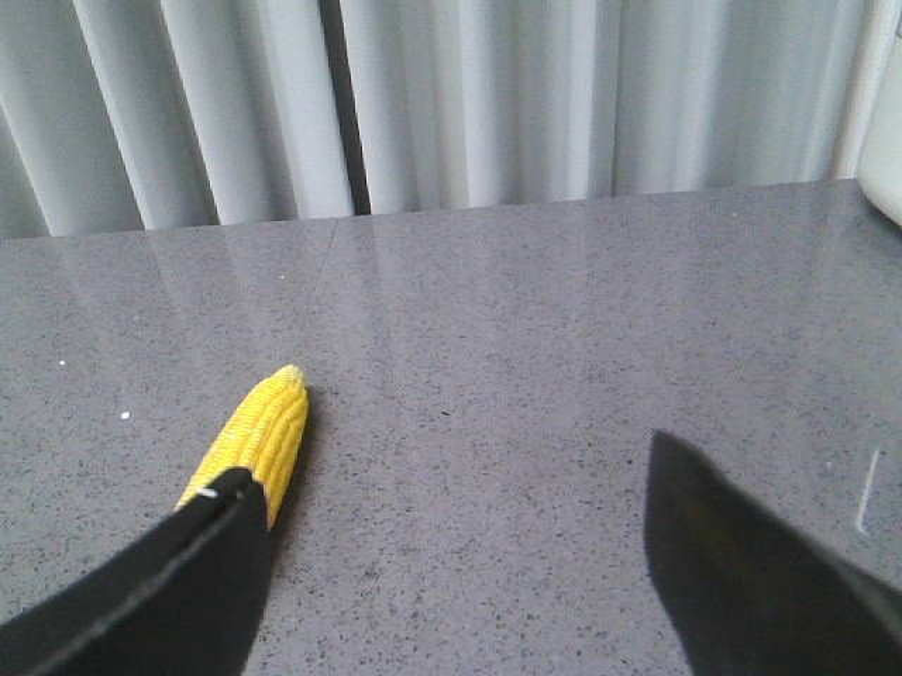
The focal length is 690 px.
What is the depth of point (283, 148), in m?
0.775
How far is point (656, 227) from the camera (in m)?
0.705
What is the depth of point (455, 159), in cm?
77.5
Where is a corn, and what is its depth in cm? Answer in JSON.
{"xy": [261, 430], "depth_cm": 40.7}
